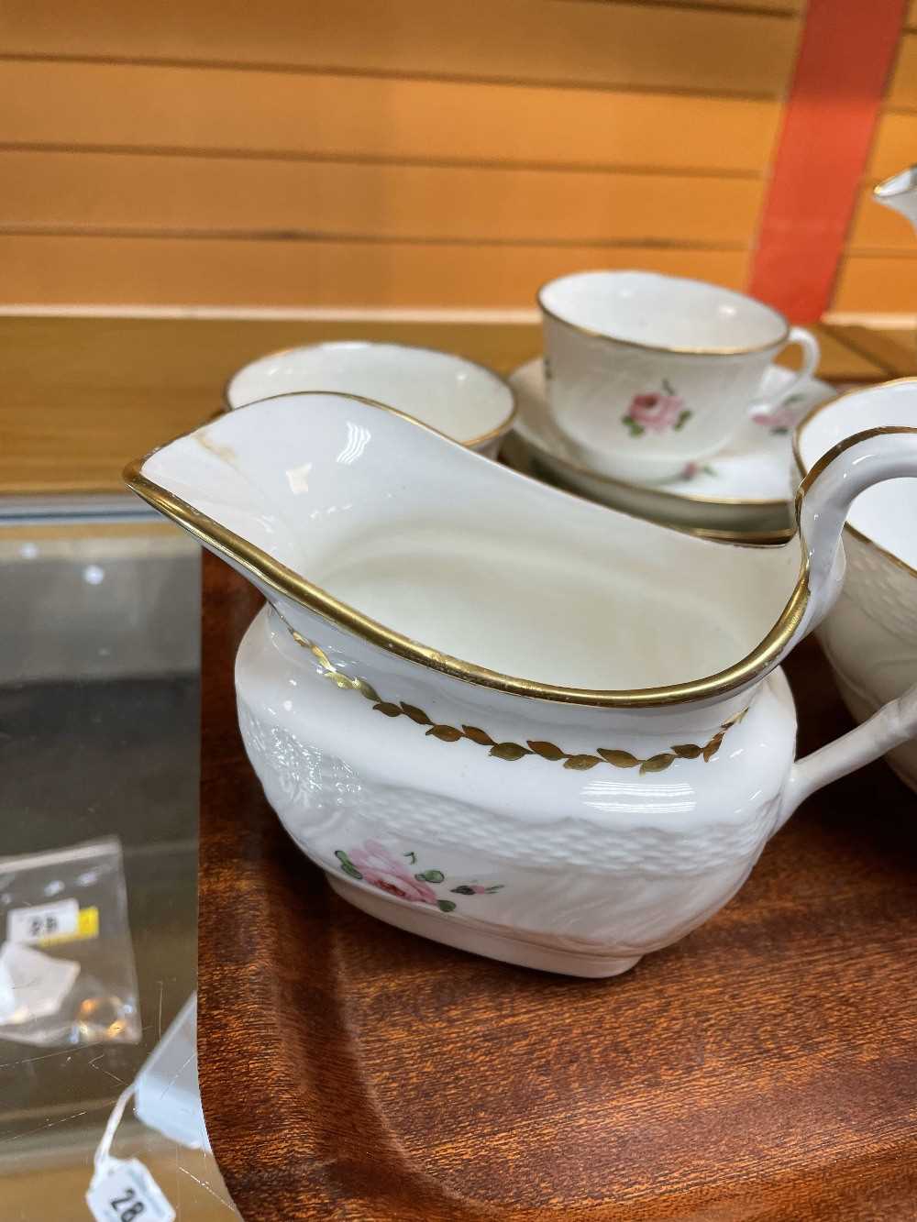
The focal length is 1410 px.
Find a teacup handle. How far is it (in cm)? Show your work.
Pixel: (798, 377)
Opposite edges: (763, 423), (813, 335)
Span in pixels = sqrt((813 - 763)**2 + (423 - 335)**2) = 101 px
True span ~ 3.5 cm
Depth = focal length * true span / span in pixels = 1410 * 3.5 / 101 = 48.9 cm
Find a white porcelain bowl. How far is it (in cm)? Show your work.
Pixel: (392, 386)
Opposite edges: (240, 369), (513, 406)
Span in pixels = sqrt((513 - 240)**2 + (406 - 369)**2) = 275 px
True span ~ 8.9 cm
Depth = focal length * true span / span in pixels = 1410 * 8.9 / 275 = 45.6 cm
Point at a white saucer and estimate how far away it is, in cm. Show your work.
Pixel: (702, 491)
Opposite edges: (504, 445), (792, 479)
Span in pixels = sqrt((792 - 504)**2 + (479 - 445)**2) = 290 px
True span ~ 9.5 cm
Depth = focal length * true span / span in pixels = 1410 * 9.5 / 290 = 46.2 cm
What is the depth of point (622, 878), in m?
0.303
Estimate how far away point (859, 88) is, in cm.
54.7
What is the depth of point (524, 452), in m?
0.474
